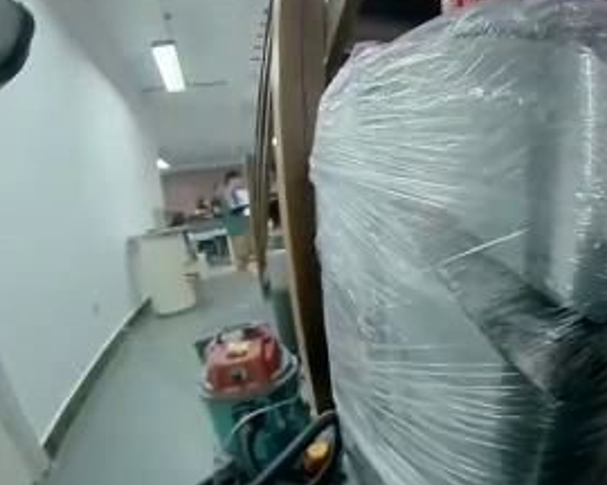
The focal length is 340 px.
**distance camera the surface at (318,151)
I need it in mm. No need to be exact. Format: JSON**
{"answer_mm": 679}

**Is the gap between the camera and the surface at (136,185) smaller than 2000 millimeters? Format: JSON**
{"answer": false}

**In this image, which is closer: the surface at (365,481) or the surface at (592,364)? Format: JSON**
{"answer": "surface at (592,364)"}

